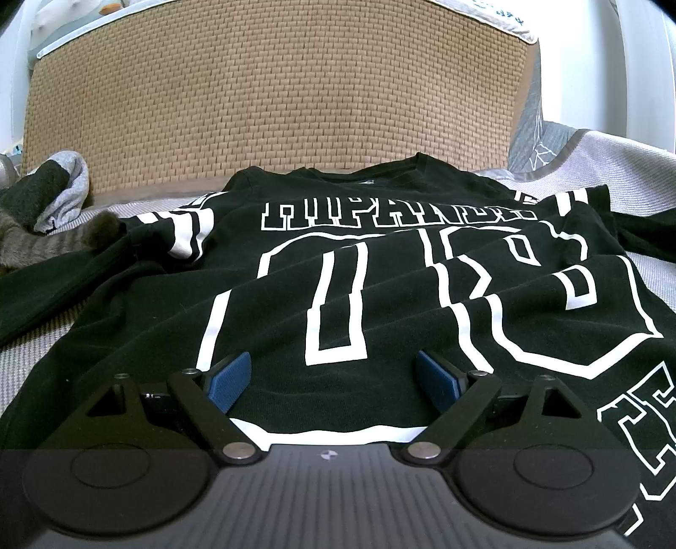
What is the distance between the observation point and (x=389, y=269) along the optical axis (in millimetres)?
211

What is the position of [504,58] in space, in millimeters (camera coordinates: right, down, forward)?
(312, -424, 426)

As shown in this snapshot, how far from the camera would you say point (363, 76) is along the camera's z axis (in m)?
0.43

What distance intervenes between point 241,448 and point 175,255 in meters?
0.20

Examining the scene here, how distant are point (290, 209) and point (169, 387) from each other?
0.822 ft

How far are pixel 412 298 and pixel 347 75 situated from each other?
16.59 inches

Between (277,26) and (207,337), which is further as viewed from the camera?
(277,26)

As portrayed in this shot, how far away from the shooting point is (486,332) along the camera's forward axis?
15.1cm

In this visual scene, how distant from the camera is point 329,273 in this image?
19.7 centimetres

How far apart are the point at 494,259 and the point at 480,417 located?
0.507ft

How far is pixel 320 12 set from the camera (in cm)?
37.5

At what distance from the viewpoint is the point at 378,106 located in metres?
0.45

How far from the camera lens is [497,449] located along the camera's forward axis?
58 millimetres

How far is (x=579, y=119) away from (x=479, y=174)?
48.9 cm

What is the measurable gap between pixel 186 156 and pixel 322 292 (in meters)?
0.40

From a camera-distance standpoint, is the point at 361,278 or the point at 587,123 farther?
the point at 587,123

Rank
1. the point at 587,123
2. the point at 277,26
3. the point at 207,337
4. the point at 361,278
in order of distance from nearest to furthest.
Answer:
the point at 207,337 → the point at 361,278 → the point at 277,26 → the point at 587,123

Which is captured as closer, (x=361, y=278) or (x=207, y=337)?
(x=207, y=337)

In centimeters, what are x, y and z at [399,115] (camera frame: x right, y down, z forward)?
(9.7, -27.2, 46.0)

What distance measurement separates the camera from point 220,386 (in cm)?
10.4

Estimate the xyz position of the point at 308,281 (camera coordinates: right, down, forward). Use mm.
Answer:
(-20, 0, 188)

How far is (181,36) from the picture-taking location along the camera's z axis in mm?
355

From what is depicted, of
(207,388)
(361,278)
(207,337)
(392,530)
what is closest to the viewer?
(392,530)
